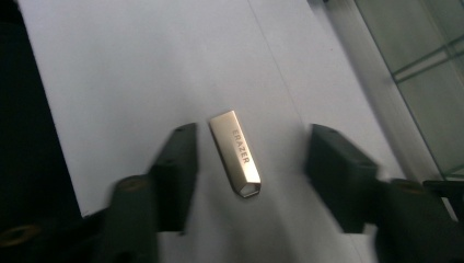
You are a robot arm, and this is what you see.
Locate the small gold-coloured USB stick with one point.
235,152
